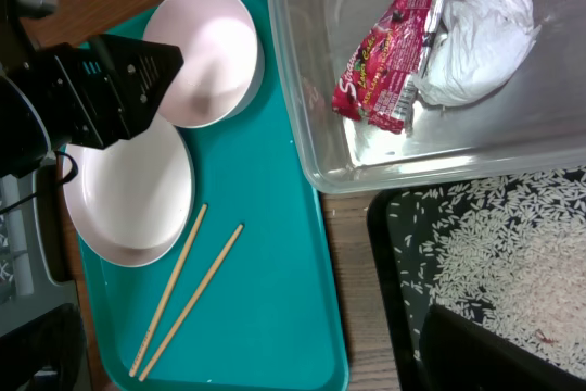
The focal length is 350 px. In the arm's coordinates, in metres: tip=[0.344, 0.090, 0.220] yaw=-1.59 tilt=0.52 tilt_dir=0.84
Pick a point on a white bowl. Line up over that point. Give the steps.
White bowl: pixel (206, 26)
Going straight down, the gripper lands at: (358, 211)
Error right in the picture ≈ -0.144 m
Error up in the picture ≈ 0.170 m
Picture right, in the arm's axes = (cos(yaw), sin(yaw)) = (cos(-1.59), sin(-1.59)) = (-0.019, -1.000)
Picture up, in the arm's axes = (-sin(yaw), cos(yaw)) = (1.000, -0.019)
Move = error right × picture right + error up × picture up = -0.144 × (-0.019, -1.000) + 0.170 × (1.000, -0.019) = (0.173, 0.141) m
Goal = tip + move = (0.344, 0.090) + (0.173, 0.141) = (0.517, 0.231) m
Length of the move = √(0.173² + 0.141²) = 0.223 m
Lined up before moving (within 0.02 m)? 0.223 ≥ 0.02, so no
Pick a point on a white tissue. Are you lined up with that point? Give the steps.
White tissue: pixel (476, 59)
Going straight down, the gripper lands at: (358, 211)
Error right in the picture ≈ 0.075 m
Error up in the picture ≈ 0.108 m
Picture right, in the arm's axes = (cos(yaw), sin(yaw)) = (cos(-1.59), sin(-1.59)) = (-0.019, -1.000)
Picture up, in the arm's axes = (-sin(yaw), cos(yaw)) = (1.000, -0.019)
Move = error right × picture right + error up × picture up = 0.075 × (-0.019, -1.000) + 0.108 × (1.000, -0.019) = (0.107, -0.077) m
Goal = tip + move = (0.344, 0.090) + (0.107, -0.077) = (0.451, 0.013) m
Length of the move = √(0.107² + (-0.077)²) = 0.132 m
Lined up (within 0.02 m)? 0.132 ≥ 0.02, so no
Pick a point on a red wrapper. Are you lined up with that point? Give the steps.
Red wrapper: pixel (376, 91)
Going straight down, the gripper lands at: (358, 211)
Error right in the picture ≈ 0.012 m
Error up in the picture ≈ 0.096 m
Picture right, in the arm's axes = (cos(yaw), sin(yaw)) = (cos(-1.59), sin(-1.59)) = (-0.019, -1.000)
Picture up, in the arm's axes = (-sin(yaw), cos(yaw)) = (1.000, -0.019)
Move = error right × picture right + error up × picture up = 0.012 × (-0.019, -1.000) + 0.096 × (1.000, -0.019) = (0.096, -0.014) m
Goal = tip + move = (0.344, 0.090) + (0.096, -0.014) = (0.440, 0.076) m
Length of the move = √(0.096² + (-0.014)²) = 0.097 m
Lined up (within 0.02 m)? 0.097 ≥ 0.02, so no
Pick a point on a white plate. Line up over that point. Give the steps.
White plate: pixel (129, 193)
Going straight down, the gripper lands at: (358, 211)
Error right in the picture ≈ -0.257 m
Error up in the picture ≈ 0.004 m
Picture right, in the arm's axes = (cos(yaw), sin(yaw)) = (cos(-1.59), sin(-1.59)) = (-0.019, -1.000)
Picture up, in the arm's axes = (-sin(yaw), cos(yaw)) = (1.000, -0.019)
Move = error right × picture right + error up × picture up = -0.257 × (-0.019, -1.000) + 0.004 × (1.000, -0.019) = (0.009, 0.257) m
Goal = tip + move = (0.344, 0.090) + (0.009, 0.257) = (0.353, 0.347) m
Length of the move = √(0.009² + 0.257²) = 0.257 m
Lined up before moving (within 0.02 m)? 0.257 ≥ 0.02, so no
